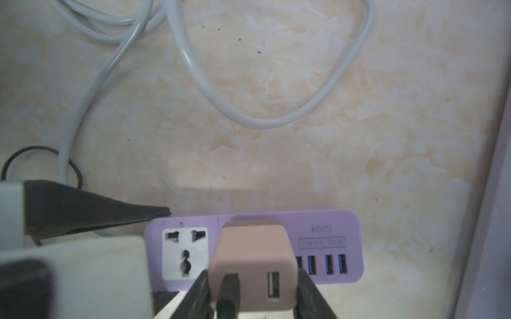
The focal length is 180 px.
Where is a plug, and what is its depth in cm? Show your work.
Position in the image: (252, 253)
Edge pixels: (208, 266), (297, 264)
Span in pixels = √((297 - 208)² + (266 - 264)²) = 89 px
True span ≈ 4.0 cm
Depth = focal length · true span / span in pixels = 180 · 4.0 / 89 = 8.1 cm
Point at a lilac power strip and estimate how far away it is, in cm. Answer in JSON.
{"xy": [323, 231], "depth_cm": 12.3}
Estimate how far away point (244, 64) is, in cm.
17.1
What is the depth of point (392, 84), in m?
0.167
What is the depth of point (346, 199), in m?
0.159
